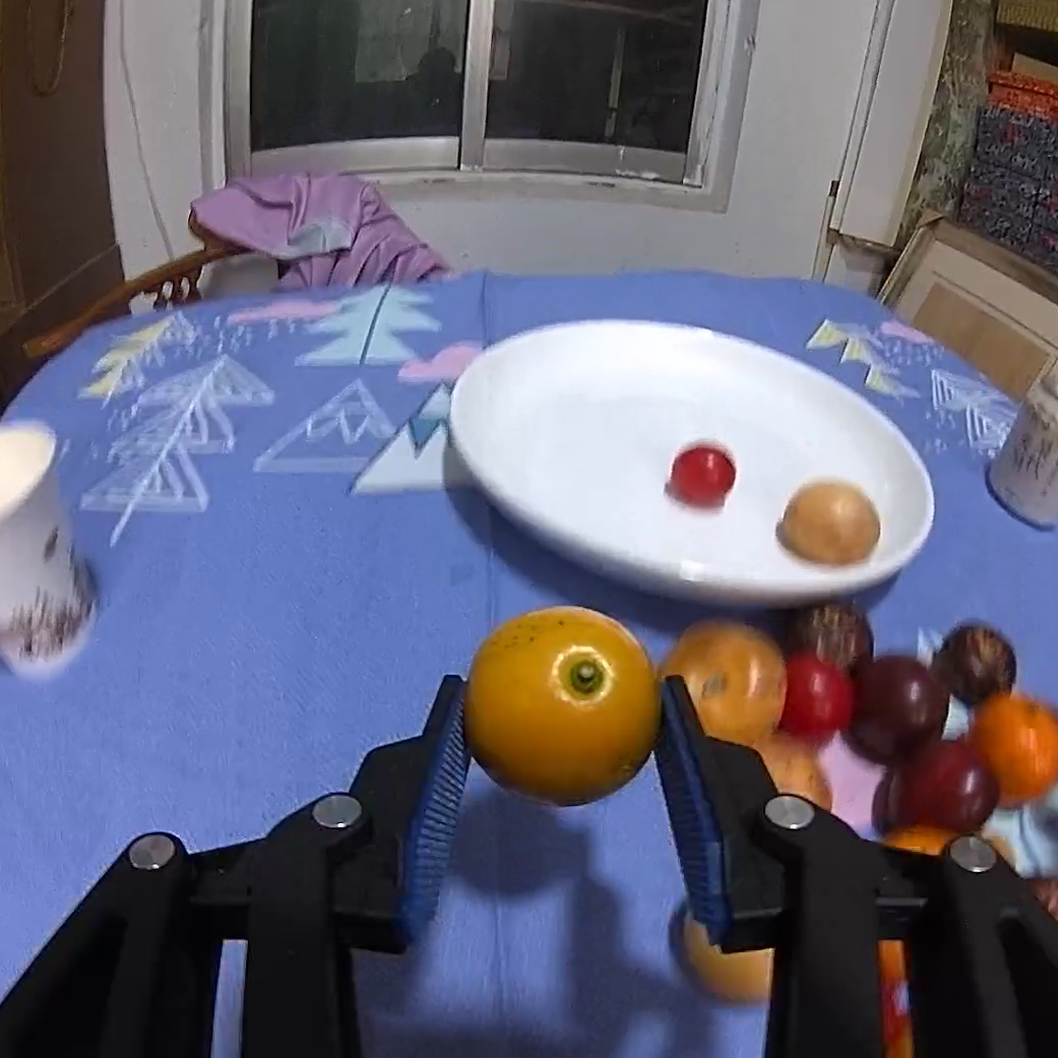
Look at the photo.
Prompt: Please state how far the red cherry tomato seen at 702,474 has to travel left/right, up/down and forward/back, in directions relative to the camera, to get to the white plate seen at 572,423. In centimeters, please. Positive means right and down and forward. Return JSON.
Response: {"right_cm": -6.0, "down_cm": -3.5, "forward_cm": 6.3}

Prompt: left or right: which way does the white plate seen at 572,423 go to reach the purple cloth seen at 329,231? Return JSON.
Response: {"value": "left"}

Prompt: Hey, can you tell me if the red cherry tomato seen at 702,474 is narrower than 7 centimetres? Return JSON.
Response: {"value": true}

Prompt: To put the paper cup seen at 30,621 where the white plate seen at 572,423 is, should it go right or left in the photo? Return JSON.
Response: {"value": "right"}

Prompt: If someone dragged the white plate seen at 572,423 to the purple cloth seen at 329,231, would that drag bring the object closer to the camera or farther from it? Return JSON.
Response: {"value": "farther"}

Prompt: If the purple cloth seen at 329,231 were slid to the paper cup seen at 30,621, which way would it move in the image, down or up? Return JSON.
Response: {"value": "down"}

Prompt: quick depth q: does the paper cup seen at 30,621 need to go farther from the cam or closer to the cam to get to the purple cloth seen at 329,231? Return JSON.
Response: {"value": "farther"}

